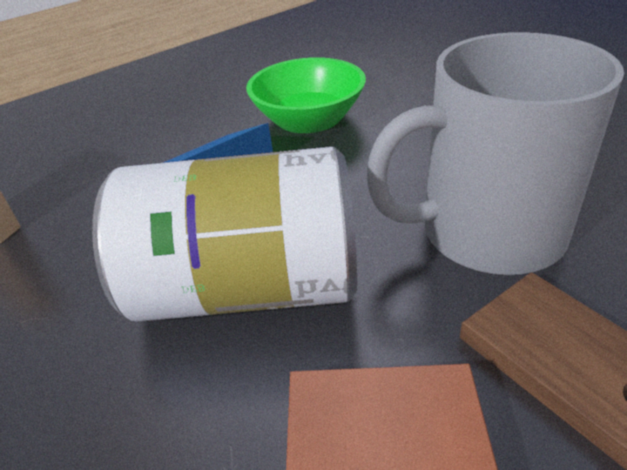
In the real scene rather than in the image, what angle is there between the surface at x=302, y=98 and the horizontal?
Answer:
around 0°
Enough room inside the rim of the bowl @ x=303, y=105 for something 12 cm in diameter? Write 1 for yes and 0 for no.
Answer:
0
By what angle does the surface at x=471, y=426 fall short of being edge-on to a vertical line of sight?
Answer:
around 90°
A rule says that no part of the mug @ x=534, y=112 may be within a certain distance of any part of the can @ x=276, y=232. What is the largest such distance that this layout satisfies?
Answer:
around 1 cm
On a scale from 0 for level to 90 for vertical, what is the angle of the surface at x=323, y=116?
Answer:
around 60°
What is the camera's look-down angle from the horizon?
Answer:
around 40°
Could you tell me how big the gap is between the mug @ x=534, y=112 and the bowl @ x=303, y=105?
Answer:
around 10 cm
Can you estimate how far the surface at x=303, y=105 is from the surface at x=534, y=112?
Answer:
around 23 cm
